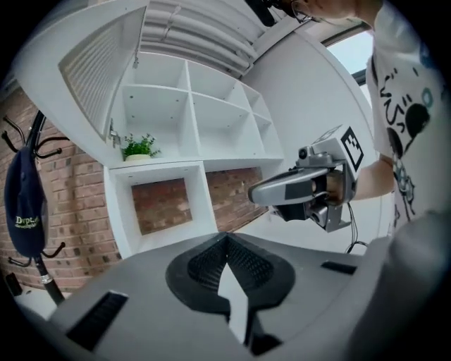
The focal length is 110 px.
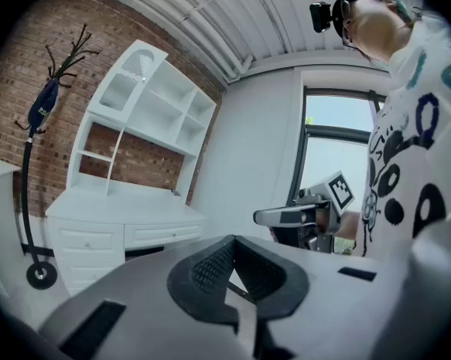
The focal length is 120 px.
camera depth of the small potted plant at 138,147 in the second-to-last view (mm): 357
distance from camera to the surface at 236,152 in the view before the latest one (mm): 756
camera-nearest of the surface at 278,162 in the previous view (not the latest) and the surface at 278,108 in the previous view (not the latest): surface at 278,162 in the previous view (not the latest)
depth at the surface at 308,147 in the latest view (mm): 1057
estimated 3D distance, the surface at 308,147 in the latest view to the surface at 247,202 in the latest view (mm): 881
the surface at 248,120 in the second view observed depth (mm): 1254
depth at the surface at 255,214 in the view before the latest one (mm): 915
